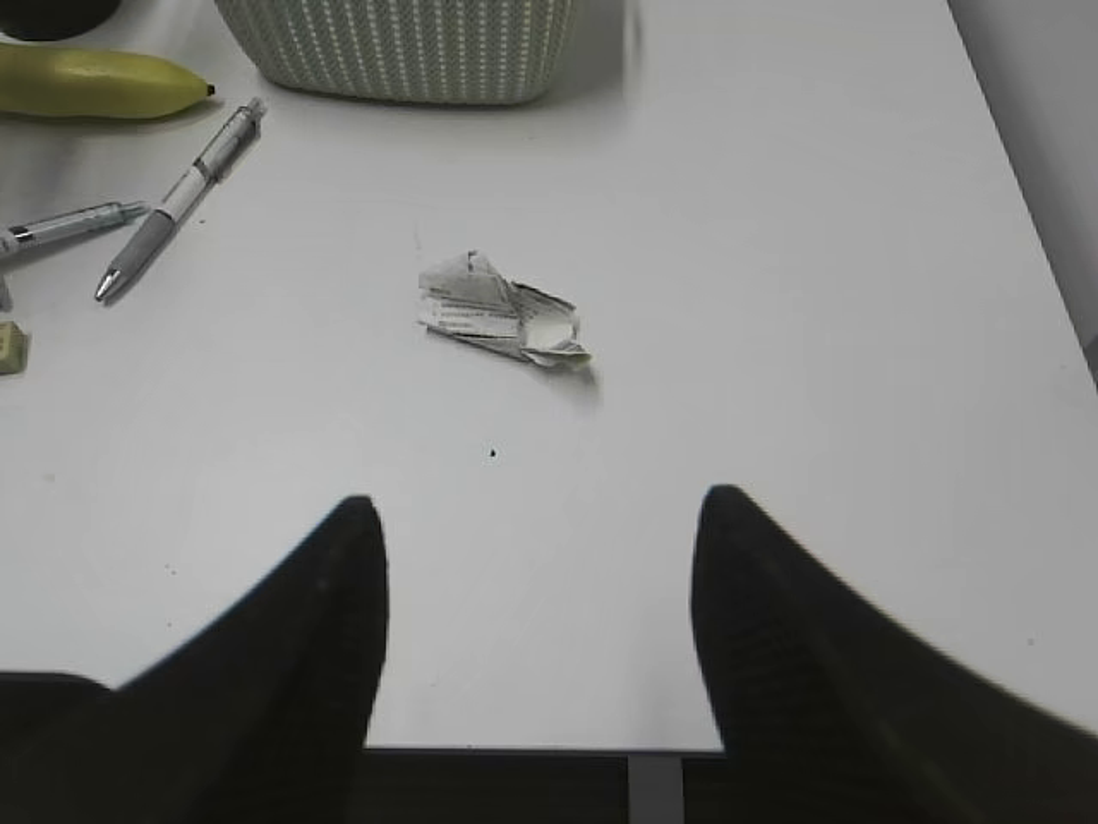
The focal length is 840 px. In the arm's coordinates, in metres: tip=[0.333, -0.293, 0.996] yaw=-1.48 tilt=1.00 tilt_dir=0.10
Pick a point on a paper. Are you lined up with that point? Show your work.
Paper: at (500, 313)
Spot straight below the gripper: (543, 775)
Gap right in the picture ≈ -0.018 m
Gap up in the picture ≈ 0.189 m
Picture right, in the arm's axes = (cos(yaw), sin(yaw)) = (cos(-1.48), sin(-1.48)) = (0.091, -0.996)
Picture up, in the arm's axes = (-sin(yaw), cos(yaw)) = (0.996, 0.091)
Move = gap right * picture right + gap up * picture up = -0.018 * (0.091, -0.996) + 0.189 * (0.996, 0.091) = (0.187, 0.035) m
Goal = tip + move = (0.333, -0.293) + (0.187, 0.035) = (0.520, -0.258) m
Length of the move = sqrt(0.187^2 + 0.035^2) = 0.190 m
Lined up (within 0.02 m)? 0.190 >= 0.02, so no
